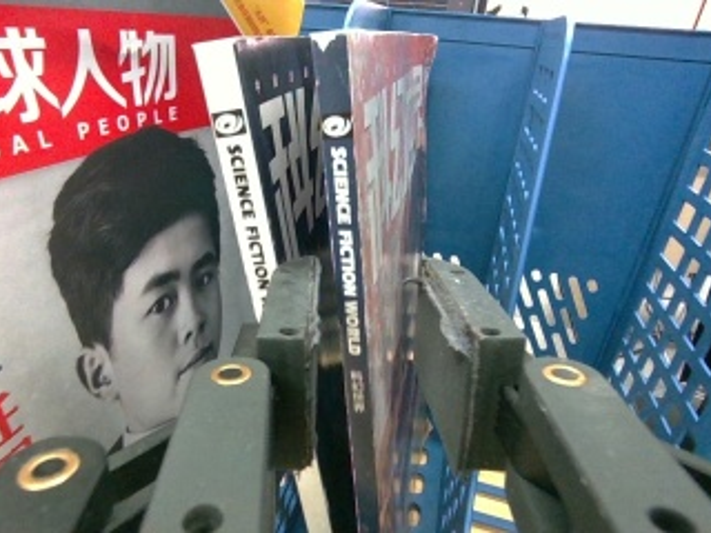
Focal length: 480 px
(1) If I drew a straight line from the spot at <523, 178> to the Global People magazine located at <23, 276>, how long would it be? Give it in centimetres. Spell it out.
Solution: twenty centimetres
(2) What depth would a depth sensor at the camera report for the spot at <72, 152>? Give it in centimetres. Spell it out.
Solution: seventeen centimetres
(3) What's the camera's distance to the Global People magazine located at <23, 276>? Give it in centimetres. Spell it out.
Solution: fifteen centimetres
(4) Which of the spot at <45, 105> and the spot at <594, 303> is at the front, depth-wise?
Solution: the spot at <45, 105>
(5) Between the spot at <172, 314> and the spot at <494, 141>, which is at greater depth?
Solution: the spot at <494, 141>
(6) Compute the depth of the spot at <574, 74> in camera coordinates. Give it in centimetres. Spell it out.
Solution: twenty-six centimetres
